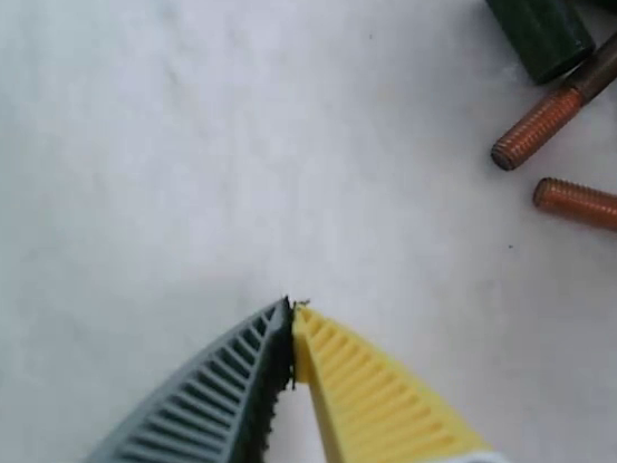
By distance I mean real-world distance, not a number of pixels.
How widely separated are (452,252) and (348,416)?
78 mm

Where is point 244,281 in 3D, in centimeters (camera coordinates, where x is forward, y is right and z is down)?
(16.4, -2.1, 1.6)

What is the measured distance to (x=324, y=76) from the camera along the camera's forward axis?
171 millimetres

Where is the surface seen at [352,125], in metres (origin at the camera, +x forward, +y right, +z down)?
(0.166, 0.014, -0.035)

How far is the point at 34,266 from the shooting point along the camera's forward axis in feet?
0.578

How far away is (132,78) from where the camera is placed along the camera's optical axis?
18.1cm

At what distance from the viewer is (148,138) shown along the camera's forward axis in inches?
6.97

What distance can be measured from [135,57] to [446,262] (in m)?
0.130

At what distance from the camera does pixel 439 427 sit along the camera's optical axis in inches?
3.50

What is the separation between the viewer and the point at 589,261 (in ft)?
0.495

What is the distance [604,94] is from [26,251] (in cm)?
19.7

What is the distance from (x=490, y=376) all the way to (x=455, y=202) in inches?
2.10

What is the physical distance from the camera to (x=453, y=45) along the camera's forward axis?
0.164 meters

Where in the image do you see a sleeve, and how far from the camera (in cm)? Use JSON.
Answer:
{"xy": [536, 21], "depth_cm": 14.9}

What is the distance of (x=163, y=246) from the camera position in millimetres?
171
